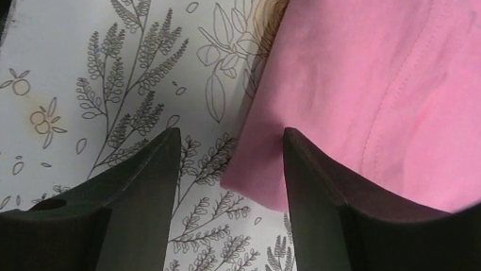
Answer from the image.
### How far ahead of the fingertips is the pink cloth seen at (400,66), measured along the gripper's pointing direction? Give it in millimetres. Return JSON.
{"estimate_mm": 37}

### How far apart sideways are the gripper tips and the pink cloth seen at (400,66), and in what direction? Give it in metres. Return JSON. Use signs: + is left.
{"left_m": -0.078}

